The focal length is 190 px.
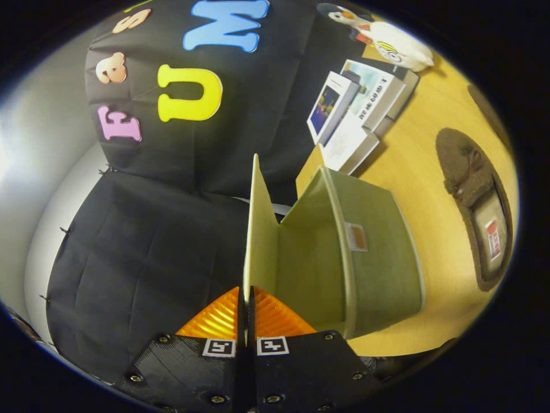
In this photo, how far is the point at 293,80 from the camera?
1.821ft

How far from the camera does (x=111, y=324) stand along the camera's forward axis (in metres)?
0.396

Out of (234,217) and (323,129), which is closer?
(323,129)

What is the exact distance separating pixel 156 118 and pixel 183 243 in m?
0.727

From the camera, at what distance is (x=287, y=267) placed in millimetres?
358

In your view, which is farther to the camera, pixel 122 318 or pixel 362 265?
pixel 122 318

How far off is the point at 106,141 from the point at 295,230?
1257mm

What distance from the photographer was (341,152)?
40.7cm

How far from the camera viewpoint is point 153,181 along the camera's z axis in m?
0.964

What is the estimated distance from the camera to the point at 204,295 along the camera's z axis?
2.254ft

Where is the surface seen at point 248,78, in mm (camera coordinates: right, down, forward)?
(-74, -564, 558)

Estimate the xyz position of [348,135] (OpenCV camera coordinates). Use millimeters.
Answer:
(173, -185, 379)

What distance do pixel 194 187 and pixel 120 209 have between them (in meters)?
0.477

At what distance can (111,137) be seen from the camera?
0.735 m

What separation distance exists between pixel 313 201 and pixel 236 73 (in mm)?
633

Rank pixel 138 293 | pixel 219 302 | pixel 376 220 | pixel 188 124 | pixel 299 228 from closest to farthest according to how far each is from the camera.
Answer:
pixel 219 302 → pixel 376 220 → pixel 299 228 → pixel 138 293 → pixel 188 124

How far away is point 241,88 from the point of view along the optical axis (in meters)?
0.596

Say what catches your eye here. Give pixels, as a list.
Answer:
- lid [261,229]
- brown shoe [476,209]
- table [419,166]
